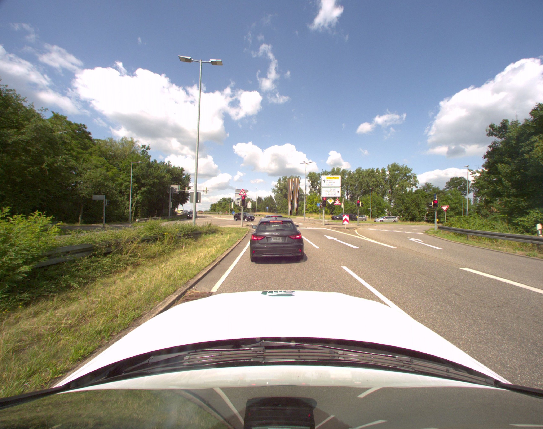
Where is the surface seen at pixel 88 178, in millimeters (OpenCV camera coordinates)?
(-20474, -3809, 22304)

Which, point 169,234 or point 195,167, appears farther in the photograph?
point 195,167

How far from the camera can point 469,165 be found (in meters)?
27.5

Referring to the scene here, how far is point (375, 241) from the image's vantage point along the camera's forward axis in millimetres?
10652

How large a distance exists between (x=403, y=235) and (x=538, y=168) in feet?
30.2

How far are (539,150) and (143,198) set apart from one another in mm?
41791

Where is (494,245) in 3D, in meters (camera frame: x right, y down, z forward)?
(10.48, 1.53, 9.73)

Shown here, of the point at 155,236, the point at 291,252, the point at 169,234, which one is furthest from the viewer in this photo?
the point at 169,234

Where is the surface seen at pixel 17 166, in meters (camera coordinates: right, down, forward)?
(-17.16, -3.10, 13.51)

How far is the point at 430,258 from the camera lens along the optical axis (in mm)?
6829

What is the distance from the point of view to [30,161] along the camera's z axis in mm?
14216

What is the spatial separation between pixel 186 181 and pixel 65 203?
33.6 m

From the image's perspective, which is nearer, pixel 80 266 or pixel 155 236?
pixel 80 266

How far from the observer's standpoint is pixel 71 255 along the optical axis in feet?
12.8

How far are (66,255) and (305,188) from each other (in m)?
33.4

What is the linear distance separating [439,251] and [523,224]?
12057 mm

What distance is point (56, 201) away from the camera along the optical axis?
2184 cm

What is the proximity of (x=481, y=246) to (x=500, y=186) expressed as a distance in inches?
549

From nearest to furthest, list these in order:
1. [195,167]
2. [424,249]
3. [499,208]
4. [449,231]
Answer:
1. [424,249]
2. [195,167]
3. [449,231]
4. [499,208]

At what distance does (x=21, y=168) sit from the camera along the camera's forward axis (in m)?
14.0

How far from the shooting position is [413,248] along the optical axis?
344 inches

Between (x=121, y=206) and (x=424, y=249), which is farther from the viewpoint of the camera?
(x=121, y=206)

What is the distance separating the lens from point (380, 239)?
11.3m
